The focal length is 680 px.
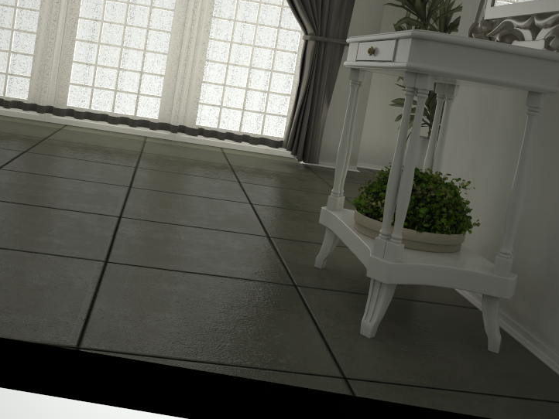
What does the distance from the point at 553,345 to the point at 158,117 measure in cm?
351

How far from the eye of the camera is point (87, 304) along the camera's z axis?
5.64 feet

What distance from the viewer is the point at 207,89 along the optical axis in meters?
4.97

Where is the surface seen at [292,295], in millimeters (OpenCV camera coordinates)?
(36, 253, 2076)

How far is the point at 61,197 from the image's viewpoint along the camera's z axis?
9.10ft

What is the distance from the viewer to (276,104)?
503 cm

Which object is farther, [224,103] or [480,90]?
[224,103]

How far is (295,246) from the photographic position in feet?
8.71

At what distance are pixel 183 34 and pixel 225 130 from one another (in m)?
0.77

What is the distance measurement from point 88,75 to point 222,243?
8.86 feet

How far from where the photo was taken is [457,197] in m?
2.10

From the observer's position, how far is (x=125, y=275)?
1.98 meters

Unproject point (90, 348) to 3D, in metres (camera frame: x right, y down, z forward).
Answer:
(-0.40, 0.30, 1.48)

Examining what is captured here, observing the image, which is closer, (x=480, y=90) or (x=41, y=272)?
(x=41, y=272)

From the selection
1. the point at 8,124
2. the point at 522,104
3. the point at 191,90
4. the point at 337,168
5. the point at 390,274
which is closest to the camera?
the point at 390,274

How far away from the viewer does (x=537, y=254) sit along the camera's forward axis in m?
2.04

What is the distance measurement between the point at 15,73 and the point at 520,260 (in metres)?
3.78

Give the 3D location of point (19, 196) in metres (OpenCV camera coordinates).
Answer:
(-1.03, -0.05, 2.66)

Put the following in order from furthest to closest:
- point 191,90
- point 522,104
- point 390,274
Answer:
point 191,90, point 522,104, point 390,274

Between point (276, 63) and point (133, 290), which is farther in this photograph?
point (276, 63)

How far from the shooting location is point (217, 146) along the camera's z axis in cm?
532

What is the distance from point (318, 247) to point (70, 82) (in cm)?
282

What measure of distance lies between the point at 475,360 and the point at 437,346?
100 millimetres
